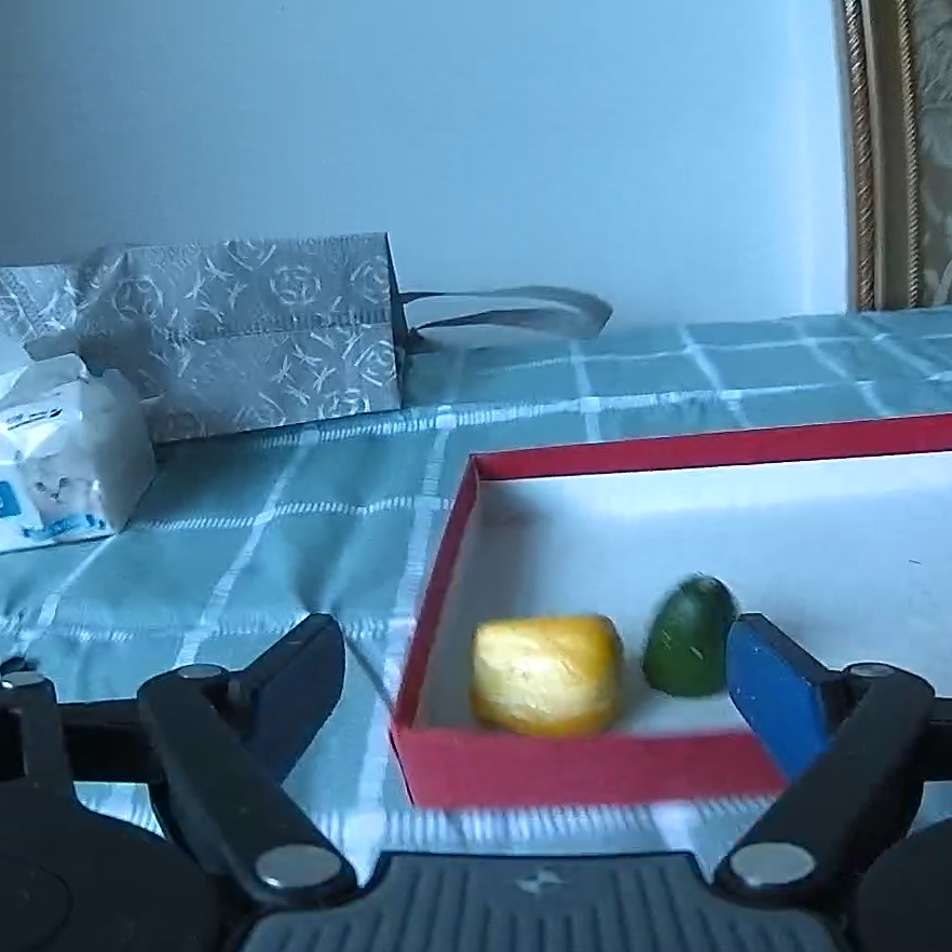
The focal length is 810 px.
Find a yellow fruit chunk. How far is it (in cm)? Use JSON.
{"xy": [543, 672], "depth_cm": 23.9}
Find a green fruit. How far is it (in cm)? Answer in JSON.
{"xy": [687, 639], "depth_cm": 23.8}
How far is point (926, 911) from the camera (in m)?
0.050
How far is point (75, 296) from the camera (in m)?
0.470
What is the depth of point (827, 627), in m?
0.278
